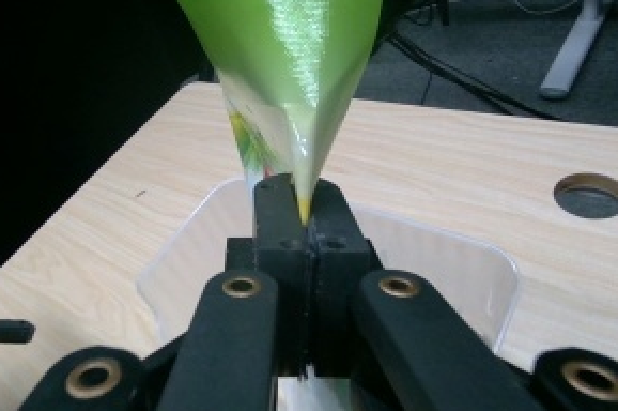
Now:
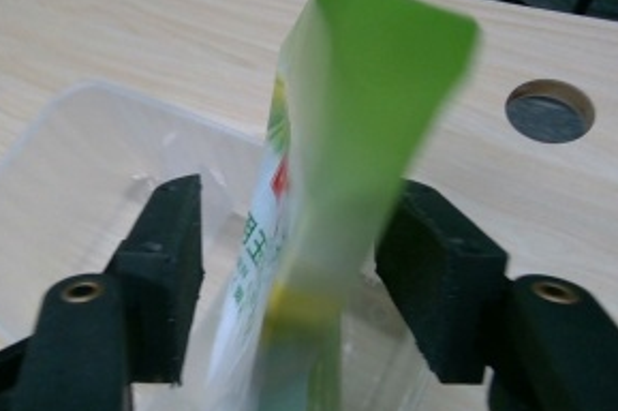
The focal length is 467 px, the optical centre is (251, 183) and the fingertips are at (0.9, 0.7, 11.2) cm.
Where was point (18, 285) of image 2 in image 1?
[179, 322]
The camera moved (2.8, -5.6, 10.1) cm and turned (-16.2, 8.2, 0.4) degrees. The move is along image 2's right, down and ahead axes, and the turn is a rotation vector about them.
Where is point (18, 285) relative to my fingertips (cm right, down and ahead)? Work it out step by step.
In image 1: (179, 322)
Lens distortion: small
Corrected for the turn = (179, 322) rotated by (16.2, -8.2, -0.4) degrees = (113, 189)
Disparity in y = 189 - 285 = -96 px
Pixels from centre = 189 - 183 = 6 px
Depth = (focal length × move down - pixels from centre × move ahead) / disparity = (467 × (-5.6) - 6 × 10.1) / (-96) = (-2615.2 - 60.6) / (-96) = -2675.8 / (-96) = 27.9 cm
Right of the camera ≈ -14.1 cm
Down from the camera ≈ 6.2 cm
From the fingertips = (right, down, depth) - fingertips = (-14.1, 6.2, 27.9) - (0.9, 0.7, 11.2) = (-15.0, 5.5, 16.7) cm
Between the fingers? no
